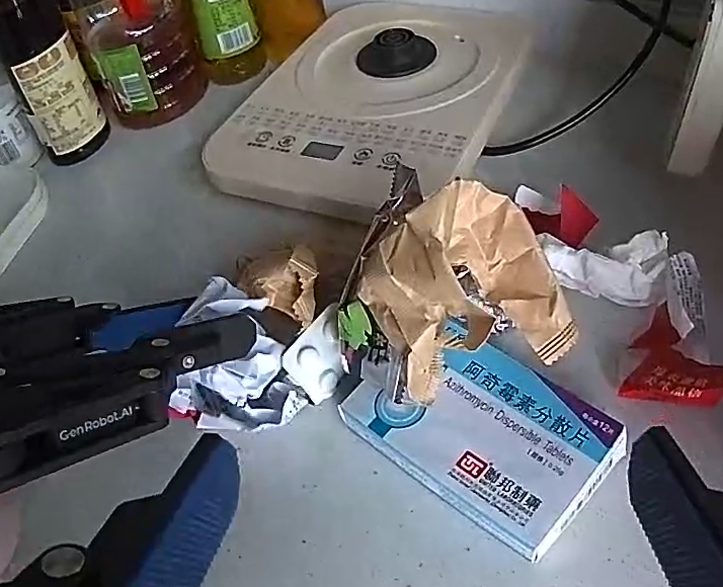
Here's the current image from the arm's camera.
Of the blue-and-white medicine box at (493, 437) and the spot at (225, 89), which is a longer way from the camera?

spot at (225, 89)

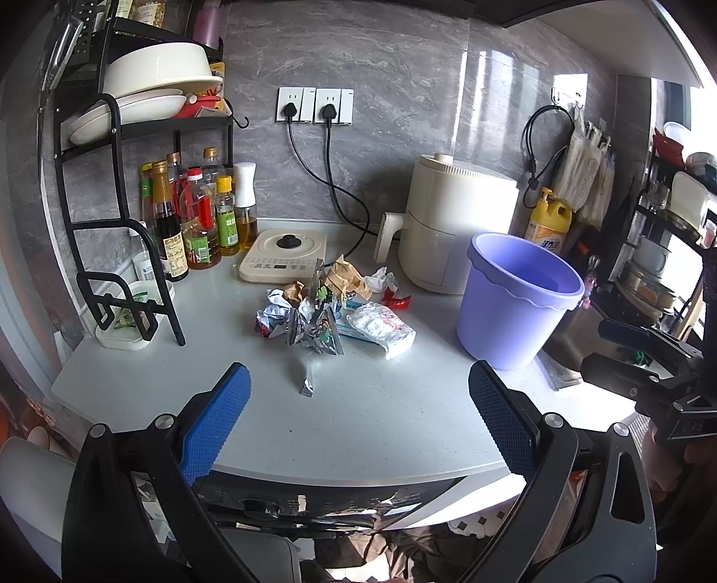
Of the pale grey countertop at (381, 425) and the spot at (295, 347), which is a longer way from the camera?

spot at (295, 347)

